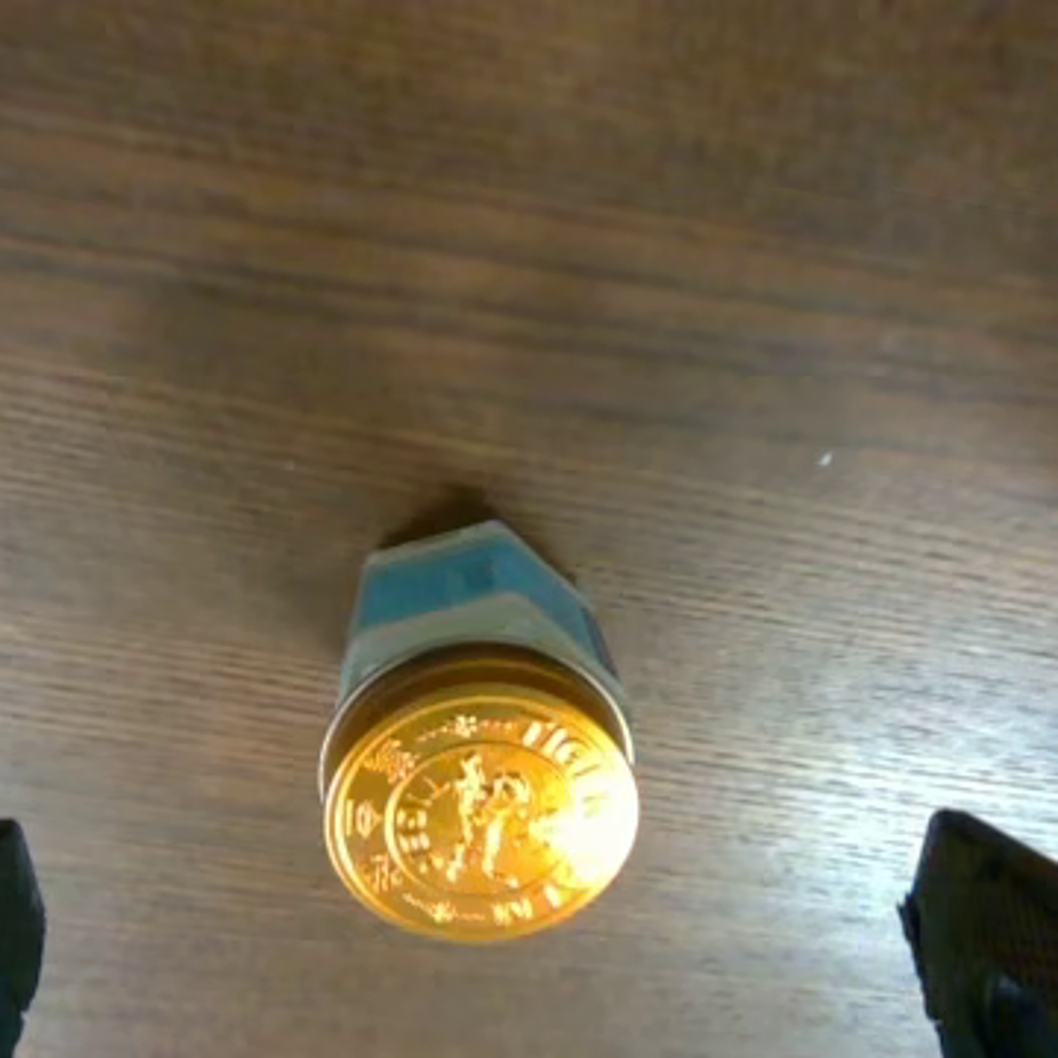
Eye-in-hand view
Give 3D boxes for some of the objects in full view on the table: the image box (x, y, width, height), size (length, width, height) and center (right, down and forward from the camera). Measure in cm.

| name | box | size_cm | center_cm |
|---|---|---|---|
| bottle with gold cap | [320, 520, 318, 423] | [3.8, 3.7, 5.5] | [-0.8, 2.4, 13.8] |

